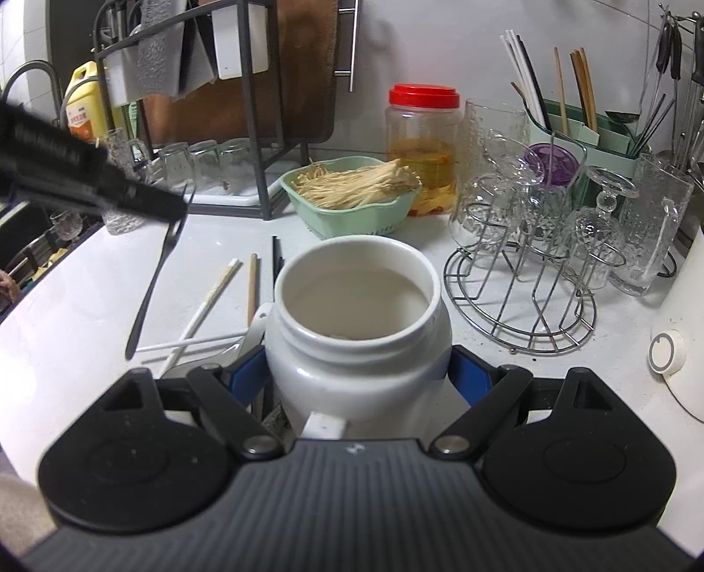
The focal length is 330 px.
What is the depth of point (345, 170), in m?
0.427
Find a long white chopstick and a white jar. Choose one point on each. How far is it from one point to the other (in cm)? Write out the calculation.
Long white chopstick: pixel (233, 267), depth ≈ 33.9 cm
White jar: pixel (377, 372), depth ≈ 9.7 cm
Offset in the image plane ≈ 14.5 cm
Depth offset = 33.9 - 9.7 = 24.2 cm
Distance = sqrt(offset in the image plane^2 + depth offset^2) = sqrt(14.5^2 + 24.2^2) = 28.2 cm
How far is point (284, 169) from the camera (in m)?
0.524
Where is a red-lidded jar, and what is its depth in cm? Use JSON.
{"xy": [423, 116], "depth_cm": 35.9}
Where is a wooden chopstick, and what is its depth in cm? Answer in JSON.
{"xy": [558, 68], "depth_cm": 29.9}
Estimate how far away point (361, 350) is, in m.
0.093
